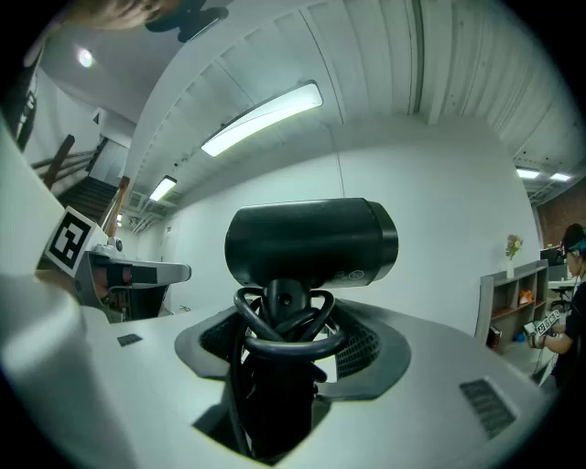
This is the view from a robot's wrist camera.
Measured from the camera, the farther of the spot at (185, 257) and the barrel near (310, 240) is the spot at (185, 257).
The spot at (403, 193) sits 84.8 centimeters from the camera.
From where the picture was taken, the spot at (195, 138) is about 132.1 centimeters away.
